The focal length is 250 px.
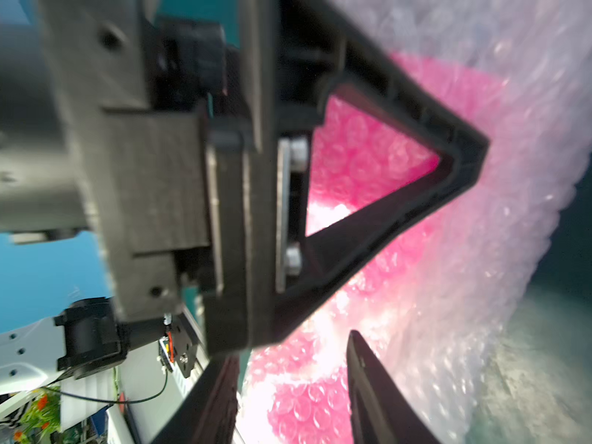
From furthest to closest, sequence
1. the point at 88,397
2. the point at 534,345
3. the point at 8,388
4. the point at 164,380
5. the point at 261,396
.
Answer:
the point at 88,397
the point at 164,380
the point at 8,388
the point at 261,396
the point at 534,345

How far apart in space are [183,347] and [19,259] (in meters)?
0.469

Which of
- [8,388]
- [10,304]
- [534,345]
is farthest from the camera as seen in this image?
[10,304]

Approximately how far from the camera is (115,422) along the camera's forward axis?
59.6 cm

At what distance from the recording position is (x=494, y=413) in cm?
13.5

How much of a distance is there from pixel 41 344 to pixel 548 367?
47.4cm

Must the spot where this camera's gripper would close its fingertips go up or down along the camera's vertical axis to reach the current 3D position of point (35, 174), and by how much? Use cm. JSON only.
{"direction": "up", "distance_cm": 6.0}

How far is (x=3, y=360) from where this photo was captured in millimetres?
273

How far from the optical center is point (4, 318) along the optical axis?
0.541 metres

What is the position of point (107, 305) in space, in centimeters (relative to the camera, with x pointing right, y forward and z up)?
(-28.1, 36.0, -11.5)

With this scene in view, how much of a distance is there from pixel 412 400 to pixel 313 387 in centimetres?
5.4

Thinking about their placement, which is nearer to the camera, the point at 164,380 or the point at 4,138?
the point at 4,138

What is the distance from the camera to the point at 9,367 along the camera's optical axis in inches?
10.79

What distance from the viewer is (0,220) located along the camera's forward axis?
0.071 metres

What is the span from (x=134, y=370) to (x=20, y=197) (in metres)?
0.656

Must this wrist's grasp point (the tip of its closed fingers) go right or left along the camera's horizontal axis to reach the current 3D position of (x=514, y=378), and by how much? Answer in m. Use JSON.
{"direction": "right", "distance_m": 0.110}

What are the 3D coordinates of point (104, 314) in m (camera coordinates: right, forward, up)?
(-0.276, 0.350, -0.123)

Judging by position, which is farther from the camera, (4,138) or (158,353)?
(158,353)

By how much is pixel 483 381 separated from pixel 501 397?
12 millimetres

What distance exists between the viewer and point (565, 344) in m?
0.117

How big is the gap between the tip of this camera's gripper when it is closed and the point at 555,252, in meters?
0.125

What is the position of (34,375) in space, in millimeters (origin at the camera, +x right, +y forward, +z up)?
(-313, 289, -171)

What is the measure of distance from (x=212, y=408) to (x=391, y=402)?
4.7cm

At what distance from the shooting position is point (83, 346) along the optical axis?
0.325 meters

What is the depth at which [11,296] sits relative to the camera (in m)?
0.532

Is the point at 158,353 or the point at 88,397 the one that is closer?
the point at 158,353

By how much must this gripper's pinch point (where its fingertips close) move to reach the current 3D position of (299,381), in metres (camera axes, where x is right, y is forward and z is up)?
(0.005, 0.055, -0.041)
